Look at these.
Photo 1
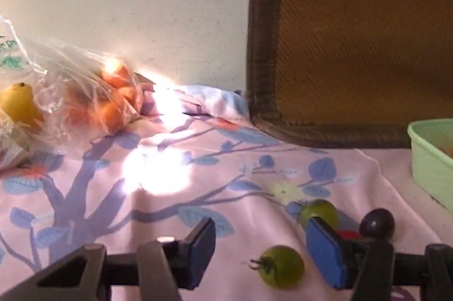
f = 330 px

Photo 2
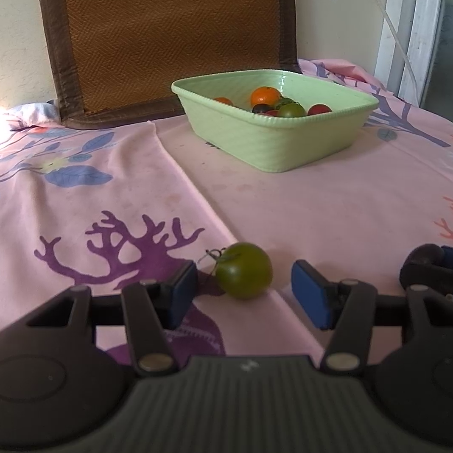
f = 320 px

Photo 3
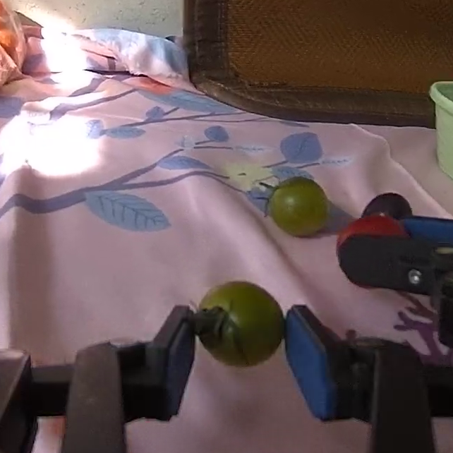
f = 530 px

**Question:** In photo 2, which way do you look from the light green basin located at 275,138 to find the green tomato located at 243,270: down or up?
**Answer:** down

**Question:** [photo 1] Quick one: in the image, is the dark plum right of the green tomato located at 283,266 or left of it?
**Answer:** right

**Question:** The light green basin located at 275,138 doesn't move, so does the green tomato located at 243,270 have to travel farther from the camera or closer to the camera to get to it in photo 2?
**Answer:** farther

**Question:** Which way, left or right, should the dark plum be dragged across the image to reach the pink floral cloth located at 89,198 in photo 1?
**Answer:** left

